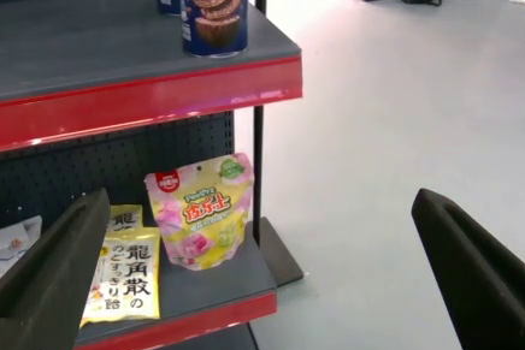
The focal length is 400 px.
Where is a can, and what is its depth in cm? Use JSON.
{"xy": [214, 18], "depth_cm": 36.4}
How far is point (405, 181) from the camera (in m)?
1.80
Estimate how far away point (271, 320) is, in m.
1.30
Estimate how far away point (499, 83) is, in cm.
238.8
